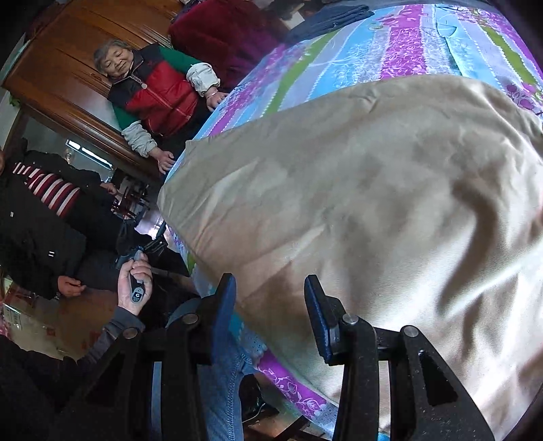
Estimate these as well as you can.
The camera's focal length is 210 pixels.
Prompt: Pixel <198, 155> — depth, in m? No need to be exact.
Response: 0.44

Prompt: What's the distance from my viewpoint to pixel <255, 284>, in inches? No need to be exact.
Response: 7

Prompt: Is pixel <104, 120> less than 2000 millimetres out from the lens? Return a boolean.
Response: true

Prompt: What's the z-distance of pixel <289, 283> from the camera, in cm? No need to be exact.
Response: 17

